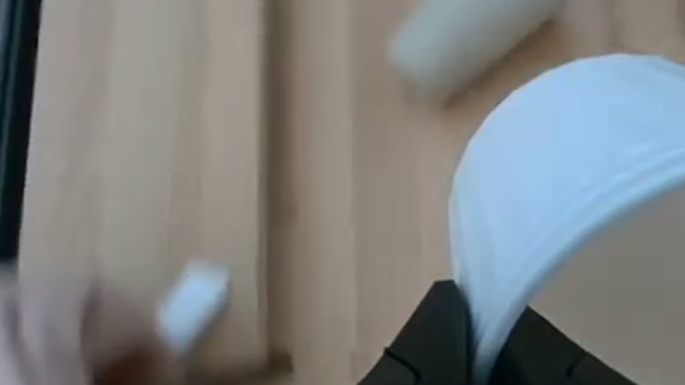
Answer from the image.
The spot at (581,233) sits 6.8 centimetres from the camera.
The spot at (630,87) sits 10.0 centimetres from the camera.
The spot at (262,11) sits 42.7 centimetres from the camera.
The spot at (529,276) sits 7.1 centimetres from the camera.
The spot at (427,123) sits 40.2 centimetres from the camera.
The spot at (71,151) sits 44.7 centimetres from the camera.
